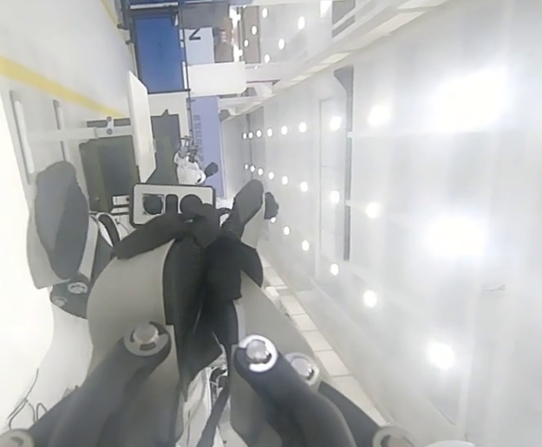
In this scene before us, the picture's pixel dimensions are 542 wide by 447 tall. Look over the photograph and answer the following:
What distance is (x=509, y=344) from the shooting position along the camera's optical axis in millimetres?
4614

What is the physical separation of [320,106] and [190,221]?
23.481 feet

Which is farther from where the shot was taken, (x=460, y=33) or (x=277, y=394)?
(x=460, y=33)

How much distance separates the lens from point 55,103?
260.5cm

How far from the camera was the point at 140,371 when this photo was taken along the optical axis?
79 millimetres

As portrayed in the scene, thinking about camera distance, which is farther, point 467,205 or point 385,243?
point 385,243

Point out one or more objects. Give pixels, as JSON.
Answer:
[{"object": "black zip tie", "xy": [201, 318]}]

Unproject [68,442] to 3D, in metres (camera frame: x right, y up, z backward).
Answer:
(-0.037, -0.040, -0.062)

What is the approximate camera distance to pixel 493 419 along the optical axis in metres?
4.775

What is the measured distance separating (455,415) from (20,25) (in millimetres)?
5959

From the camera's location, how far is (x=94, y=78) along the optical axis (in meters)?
3.756

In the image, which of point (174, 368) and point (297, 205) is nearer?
point (174, 368)

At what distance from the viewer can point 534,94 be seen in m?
4.352

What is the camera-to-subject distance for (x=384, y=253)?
19.710ft

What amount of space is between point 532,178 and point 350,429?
4.990 m

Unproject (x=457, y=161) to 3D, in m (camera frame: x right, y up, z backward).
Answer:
(2.102, 0.680, -5.039)

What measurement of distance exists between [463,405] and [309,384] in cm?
589.7

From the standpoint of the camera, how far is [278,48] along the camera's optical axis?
6799mm
